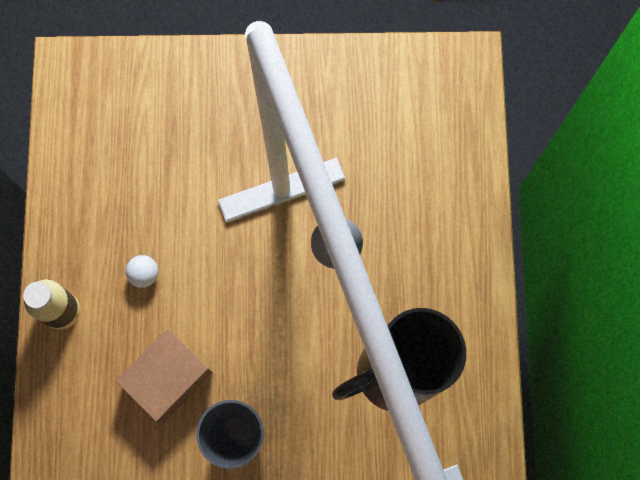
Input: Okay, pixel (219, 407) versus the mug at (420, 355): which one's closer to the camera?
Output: The mug at (420, 355)
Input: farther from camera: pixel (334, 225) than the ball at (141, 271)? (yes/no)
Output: No
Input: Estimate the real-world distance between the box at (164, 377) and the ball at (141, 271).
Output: 0.4 feet
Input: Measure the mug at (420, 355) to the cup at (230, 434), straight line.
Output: 1.3 feet
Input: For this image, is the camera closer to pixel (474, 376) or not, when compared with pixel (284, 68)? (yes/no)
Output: No
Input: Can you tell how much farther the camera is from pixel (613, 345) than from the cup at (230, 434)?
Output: 0.7 feet
